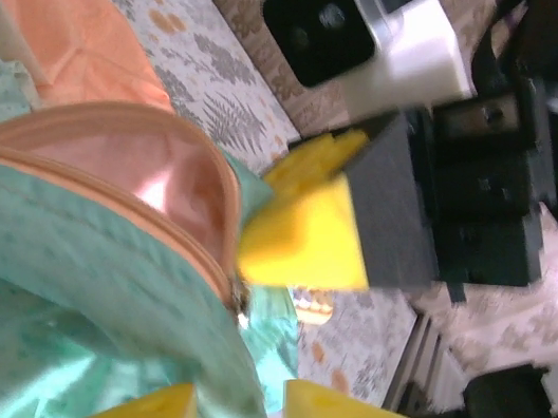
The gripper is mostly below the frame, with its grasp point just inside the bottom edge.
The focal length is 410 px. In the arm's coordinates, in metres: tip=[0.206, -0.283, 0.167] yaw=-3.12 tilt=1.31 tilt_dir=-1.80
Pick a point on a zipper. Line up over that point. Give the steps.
Zipper: at (224, 278)
Where the gripper would land: (233, 406)
Error right in the image ≈ -0.007 m
Error up in the image ≈ 0.031 m
Image right, in the arm's axes = (cos(yaw), sin(yaw)) = (cos(-3.12), sin(-3.12)) = (-1.000, -0.022)
Image up, in the arm's axes = (-sin(yaw), cos(yaw)) = (0.022, -1.000)
Move = error right × image right + error up × image up = -0.007 × (-1.000, -0.022) + 0.031 × (0.022, -1.000) = (0.008, -0.031) m
New position = tip + move = (0.206, -0.283) + (0.008, -0.031) = (0.214, -0.314) m
Length of the move = √(0.008² + (-0.031)²) = 0.032 m
Already lined up (within 0.02 m)? 0.032 ≥ 0.02, so no
